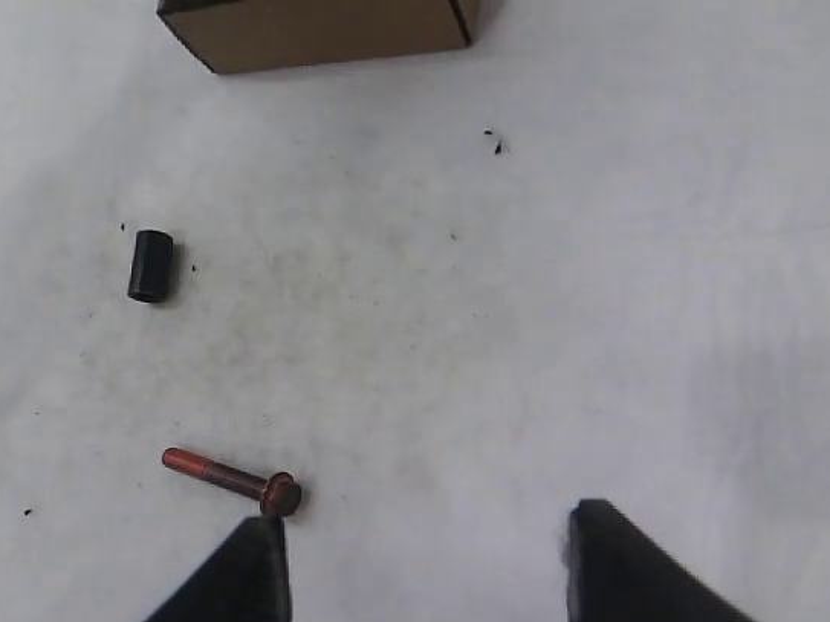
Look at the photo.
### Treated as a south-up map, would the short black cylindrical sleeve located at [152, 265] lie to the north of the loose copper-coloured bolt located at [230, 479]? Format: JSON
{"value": "no"}

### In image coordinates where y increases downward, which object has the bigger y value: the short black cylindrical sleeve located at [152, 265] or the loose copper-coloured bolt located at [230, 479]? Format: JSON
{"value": "the loose copper-coloured bolt"}

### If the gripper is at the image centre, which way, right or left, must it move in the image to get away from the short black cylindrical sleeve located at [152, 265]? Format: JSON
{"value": "right"}

